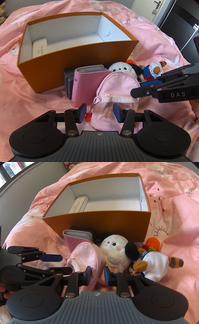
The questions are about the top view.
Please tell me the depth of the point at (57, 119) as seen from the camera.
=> 0.087 m.
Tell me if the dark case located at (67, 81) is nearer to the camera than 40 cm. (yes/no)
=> Yes.
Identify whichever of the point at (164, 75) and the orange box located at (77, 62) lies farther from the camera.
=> It would be the orange box located at (77, 62).
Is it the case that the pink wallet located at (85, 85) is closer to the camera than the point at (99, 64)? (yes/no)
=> Yes.
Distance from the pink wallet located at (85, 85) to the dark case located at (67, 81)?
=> That's roughly 0.041 m.
